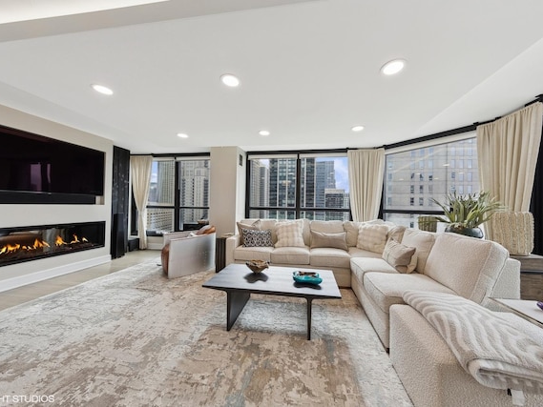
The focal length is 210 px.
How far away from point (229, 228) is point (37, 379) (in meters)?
2.98

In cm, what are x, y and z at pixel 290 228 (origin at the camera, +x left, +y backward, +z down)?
(-34, -358, 42)

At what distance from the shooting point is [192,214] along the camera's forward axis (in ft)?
17.6

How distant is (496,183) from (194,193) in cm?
550

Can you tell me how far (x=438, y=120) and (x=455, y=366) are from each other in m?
2.98

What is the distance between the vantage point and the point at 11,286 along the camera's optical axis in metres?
2.92

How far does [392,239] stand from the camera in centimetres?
280

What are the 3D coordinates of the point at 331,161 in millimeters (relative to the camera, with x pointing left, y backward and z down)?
(-1299, -4455, -893)

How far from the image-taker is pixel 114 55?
1562mm

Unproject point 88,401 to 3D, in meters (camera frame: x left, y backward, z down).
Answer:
(1.05, -1.28, 1.15)

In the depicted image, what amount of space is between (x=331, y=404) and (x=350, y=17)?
7.24 ft

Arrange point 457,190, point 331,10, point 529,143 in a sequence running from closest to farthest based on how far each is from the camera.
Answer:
1. point 331,10
2. point 529,143
3. point 457,190

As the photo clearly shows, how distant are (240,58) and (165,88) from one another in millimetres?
886

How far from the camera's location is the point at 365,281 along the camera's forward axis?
2.14 m

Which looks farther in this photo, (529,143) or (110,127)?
(110,127)

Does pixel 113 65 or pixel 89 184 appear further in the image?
pixel 89 184

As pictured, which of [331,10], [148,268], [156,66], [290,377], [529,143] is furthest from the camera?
[148,268]

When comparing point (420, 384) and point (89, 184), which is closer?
point (420, 384)

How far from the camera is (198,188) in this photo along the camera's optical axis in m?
5.32

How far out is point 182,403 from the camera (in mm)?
1246

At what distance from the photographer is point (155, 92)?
2.10 meters

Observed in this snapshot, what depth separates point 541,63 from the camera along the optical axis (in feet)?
5.38

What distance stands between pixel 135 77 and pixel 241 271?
2.05m
